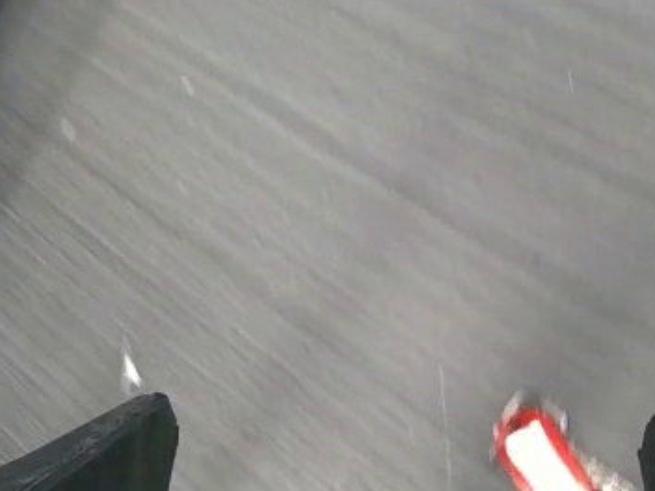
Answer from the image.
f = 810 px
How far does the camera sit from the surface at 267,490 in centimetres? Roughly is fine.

Close to 31 centimetres.

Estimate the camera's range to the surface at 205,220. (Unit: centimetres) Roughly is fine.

Close to 35 centimetres.

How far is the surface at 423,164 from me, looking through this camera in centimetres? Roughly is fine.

31 centimetres, roughly.

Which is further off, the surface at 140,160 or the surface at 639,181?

The surface at 140,160 lies farther out.

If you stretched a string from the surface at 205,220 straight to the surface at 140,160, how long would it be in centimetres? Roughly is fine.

roughly 5 centimetres

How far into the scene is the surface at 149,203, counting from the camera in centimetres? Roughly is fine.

The camera is 37 centimetres from the surface at 149,203.

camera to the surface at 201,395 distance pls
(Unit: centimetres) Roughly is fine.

I'd say 34 centimetres.

